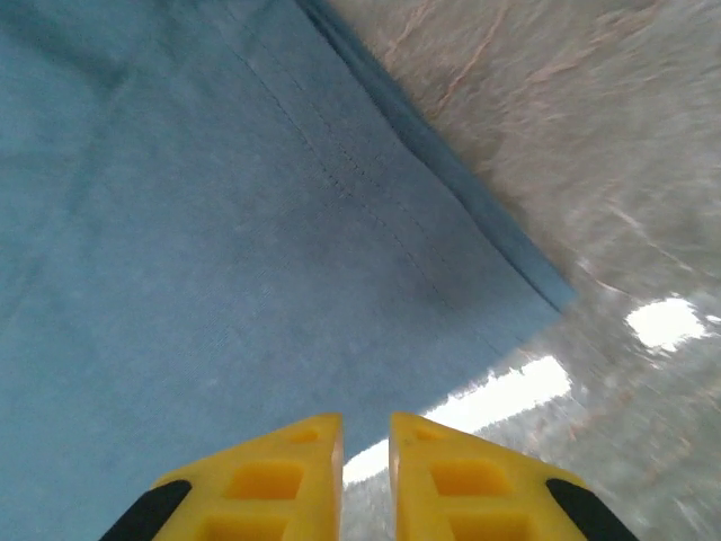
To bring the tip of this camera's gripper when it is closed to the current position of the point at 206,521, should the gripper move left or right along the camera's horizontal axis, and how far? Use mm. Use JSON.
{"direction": "left", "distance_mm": 21}

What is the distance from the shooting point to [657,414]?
125 millimetres

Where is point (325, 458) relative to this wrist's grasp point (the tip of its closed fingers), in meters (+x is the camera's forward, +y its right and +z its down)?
(-0.023, -0.007, -0.004)

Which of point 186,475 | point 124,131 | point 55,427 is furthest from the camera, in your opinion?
point 55,427

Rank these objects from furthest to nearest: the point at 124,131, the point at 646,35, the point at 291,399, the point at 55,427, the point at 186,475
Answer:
the point at 55,427, the point at 291,399, the point at 124,131, the point at 646,35, the point at 186,475

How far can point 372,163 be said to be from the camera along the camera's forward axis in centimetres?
11.5

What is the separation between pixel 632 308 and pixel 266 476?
0.101 m

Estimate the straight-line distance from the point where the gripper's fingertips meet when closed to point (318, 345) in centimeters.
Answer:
4.6

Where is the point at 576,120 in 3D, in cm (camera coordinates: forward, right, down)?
(10.4, 5.0, -3.5)

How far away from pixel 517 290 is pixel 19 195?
0.502 feet

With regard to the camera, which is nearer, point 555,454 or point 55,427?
point 555,454

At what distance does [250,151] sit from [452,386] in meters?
0.089

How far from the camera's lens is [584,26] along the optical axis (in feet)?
0.321

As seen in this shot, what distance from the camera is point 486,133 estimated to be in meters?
0.108

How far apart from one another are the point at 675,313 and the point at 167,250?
0.473 feet

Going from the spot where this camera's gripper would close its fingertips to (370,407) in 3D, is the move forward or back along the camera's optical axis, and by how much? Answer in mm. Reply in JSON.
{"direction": "forward", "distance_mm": 47}

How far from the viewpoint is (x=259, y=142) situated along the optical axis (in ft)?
0.389

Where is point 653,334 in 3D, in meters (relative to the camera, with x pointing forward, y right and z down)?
(0.117, 0.078, 0.018)

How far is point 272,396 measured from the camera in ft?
0.475

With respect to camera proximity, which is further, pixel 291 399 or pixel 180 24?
pixel 291 399

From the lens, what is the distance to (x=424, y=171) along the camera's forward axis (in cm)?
11.4

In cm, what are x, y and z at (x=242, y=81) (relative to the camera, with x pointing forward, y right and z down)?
(11.4, -3.2, -4.8)

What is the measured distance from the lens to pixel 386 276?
12.5 cm

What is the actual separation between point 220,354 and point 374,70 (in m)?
0.098

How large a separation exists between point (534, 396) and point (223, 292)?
9.8cm

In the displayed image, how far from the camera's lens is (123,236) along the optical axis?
135mm

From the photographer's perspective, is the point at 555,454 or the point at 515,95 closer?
the point at 515,95
